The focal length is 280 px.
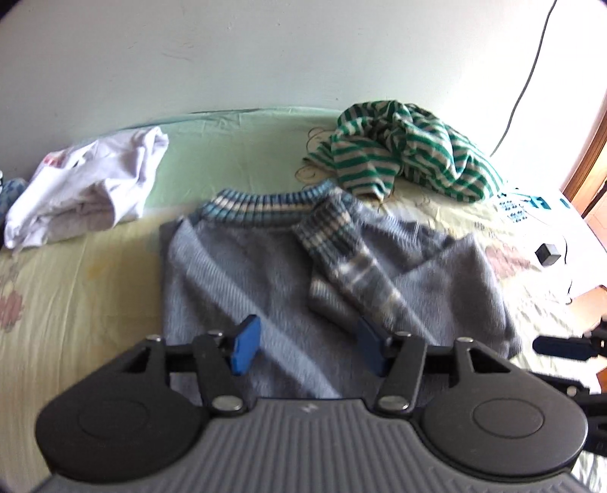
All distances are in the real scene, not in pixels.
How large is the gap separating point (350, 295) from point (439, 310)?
0.303 ft

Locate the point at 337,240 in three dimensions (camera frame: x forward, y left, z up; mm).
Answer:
(257, -22, 11)

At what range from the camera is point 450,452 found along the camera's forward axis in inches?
1.59

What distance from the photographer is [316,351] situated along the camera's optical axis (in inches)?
7.96

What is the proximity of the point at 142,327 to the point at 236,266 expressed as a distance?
0.102 metres

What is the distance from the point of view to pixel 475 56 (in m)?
0.443

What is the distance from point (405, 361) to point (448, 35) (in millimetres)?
637

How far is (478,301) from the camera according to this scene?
0.241 meters

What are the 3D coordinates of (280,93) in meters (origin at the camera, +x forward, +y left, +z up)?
(0.472, 0.061, 0.299)

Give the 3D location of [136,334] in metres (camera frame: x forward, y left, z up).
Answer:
(0.196, 0.147, -0.069)

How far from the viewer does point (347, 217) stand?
0.264 metres

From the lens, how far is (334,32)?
0.394 m

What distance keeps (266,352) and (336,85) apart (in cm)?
50.1

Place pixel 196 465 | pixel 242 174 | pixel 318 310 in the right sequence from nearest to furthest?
pixel 196 465 → pixel 318 310 → pixel 242 174

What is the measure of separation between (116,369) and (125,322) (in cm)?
17.4

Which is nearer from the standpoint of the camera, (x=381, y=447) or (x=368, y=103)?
(x=381, y=447)

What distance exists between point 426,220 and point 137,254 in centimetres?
33.3

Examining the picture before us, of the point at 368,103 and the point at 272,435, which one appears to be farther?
the point at 368,103

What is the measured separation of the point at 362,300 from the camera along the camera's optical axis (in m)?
0.217

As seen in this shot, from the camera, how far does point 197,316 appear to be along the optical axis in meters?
0.193

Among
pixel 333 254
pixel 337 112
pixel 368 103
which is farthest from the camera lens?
pixel 337 112

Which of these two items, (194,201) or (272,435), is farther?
(194,201)

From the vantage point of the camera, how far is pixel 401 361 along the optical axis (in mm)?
78
